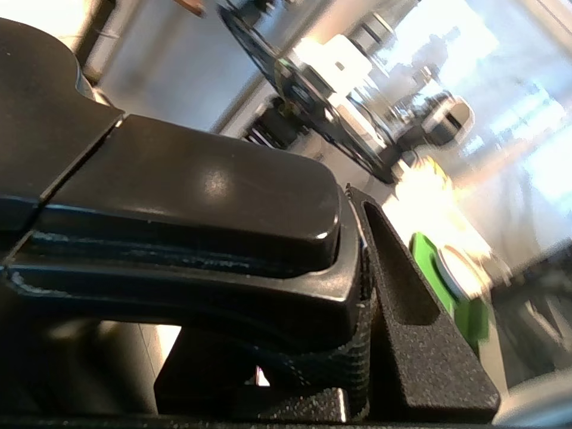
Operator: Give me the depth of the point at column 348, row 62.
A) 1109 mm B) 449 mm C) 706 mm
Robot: A
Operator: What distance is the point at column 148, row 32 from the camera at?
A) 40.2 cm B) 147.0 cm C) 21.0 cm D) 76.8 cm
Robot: B
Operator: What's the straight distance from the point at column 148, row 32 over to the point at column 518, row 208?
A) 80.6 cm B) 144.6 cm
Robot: B
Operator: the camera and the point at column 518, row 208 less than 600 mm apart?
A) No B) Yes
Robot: A
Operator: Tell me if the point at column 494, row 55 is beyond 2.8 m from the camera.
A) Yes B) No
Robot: B
